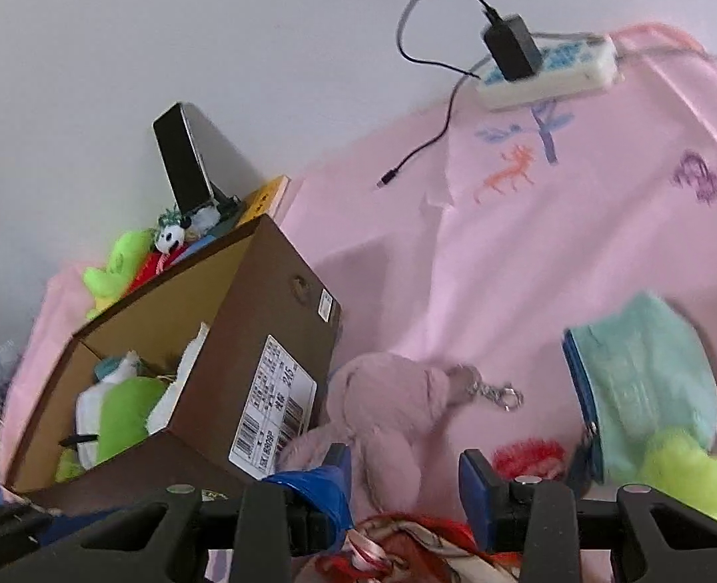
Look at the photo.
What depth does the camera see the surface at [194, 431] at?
Approx. 25.4 centimeters.

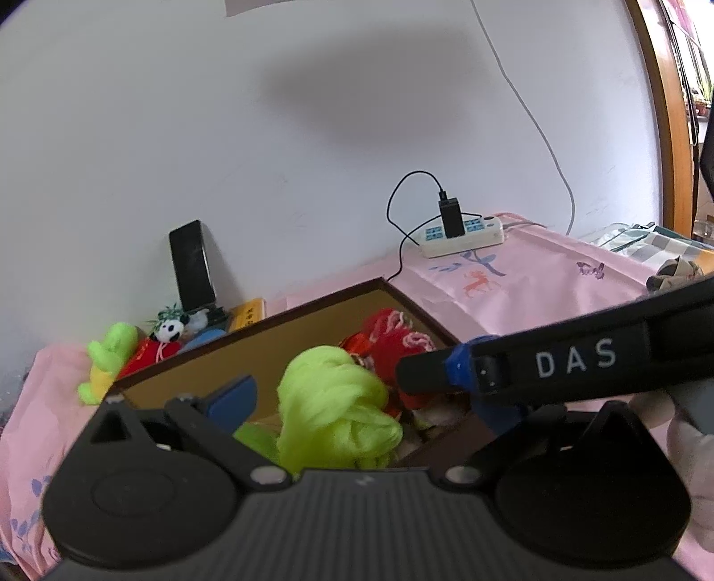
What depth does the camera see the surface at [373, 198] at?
Approx. 65.5 centimeters.

